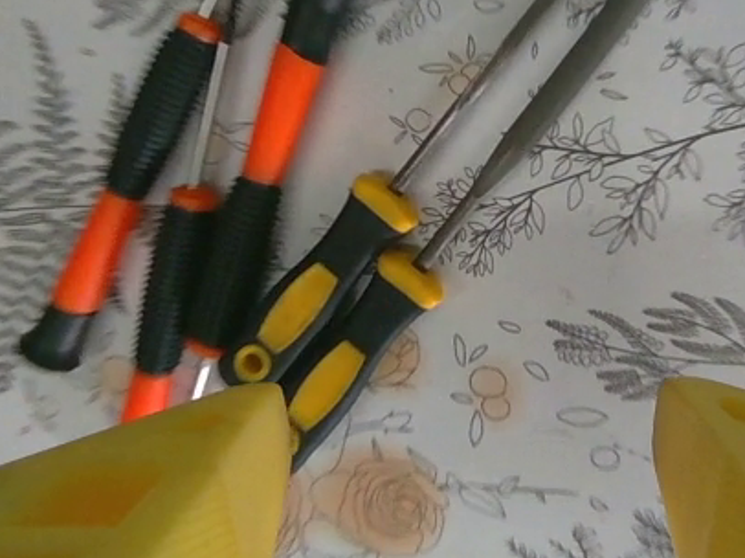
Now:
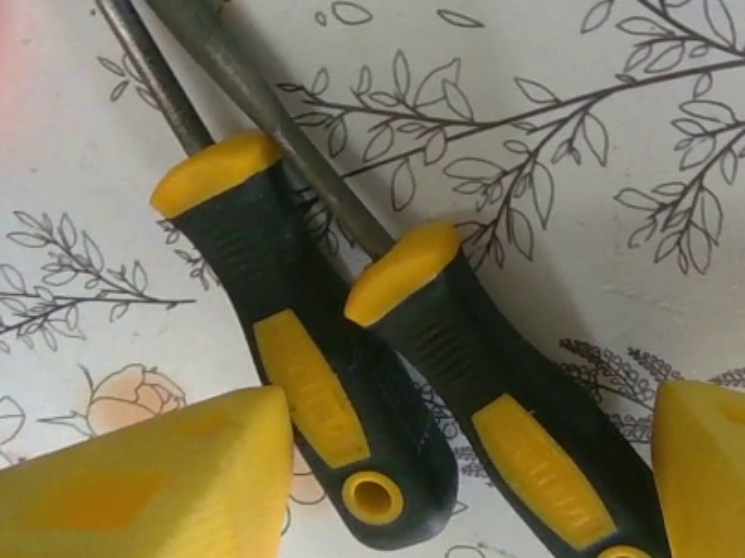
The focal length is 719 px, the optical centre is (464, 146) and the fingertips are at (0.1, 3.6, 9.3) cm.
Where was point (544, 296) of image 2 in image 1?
[662, 263]
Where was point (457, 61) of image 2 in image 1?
[611, 119]
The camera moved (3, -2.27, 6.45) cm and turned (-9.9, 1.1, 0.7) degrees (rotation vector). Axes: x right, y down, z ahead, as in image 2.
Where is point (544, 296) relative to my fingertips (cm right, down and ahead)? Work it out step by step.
In image 1: (662, 263)
Lens distortion: small
Without the rotation = (662, 263) rotated by (9.9, -1.1, -0.7) degrees = (645, 135)
Shift in y = 135 - 296 = -161 px
Pixels from centre = 135 - 146 = -11 px
Depth = (focal length * move down - pixels from centre * move ahead) / shift = (719 * (-2.27) - (-11) * 6.45) / (-161) = (-1632.13 - (-70.95)) / (-161) = -1561.18 / (-161) = 9.7 cm
Right of the camera = (x - centre x) * depth / focal length = (544 - 464) * 9.7 / 719 = 1.1 cm
Down from the camera = (y - centre y) * depth / focal length = (296 - 146) * 9.7 / 719 = 2.0 cm
From the fingertips = (right, down, depth) - fingertips = (1.1, 2.0, 9.7) - (0.1, 3.6, 9.3) = (1.0, -1.6, 0.4) cm
Between the fingers? maybe
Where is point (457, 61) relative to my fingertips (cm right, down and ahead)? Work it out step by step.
In image 1: (611, 119)
Lens distortion: small
Without the rotation = (611, 119) rotated by (9.9, -1.1, -0.7) degrees = (599, -9)
Shift in x = 599 - 457 = 142 px
Pixels from centre = 599 - 464 = 135 px
Depth = (focal length * move right - pixels from centre * move ahead) / shift = (719 * 3 - 135 * 6.45) / 142 = (2157 - 870.75) / 142 = 1286.25 / 142 = 9.1 cm
Right of the camera = (x - centre x) * depth / focal length = (457 - 464) * 9.1 / 719 = -0.1 cm
Down from the camera = (y - centre y) * depth / focal length = (61 - 146) * 9.1 / 719 = -1.1 cm
From the fingertips = (right, down, depth) - fingertips = (-0.1, -1.1, 9.1) - (0.1, 3.6, 9.3) = (-0.2, -4.7, -0.2) cm
Between the fingers? no
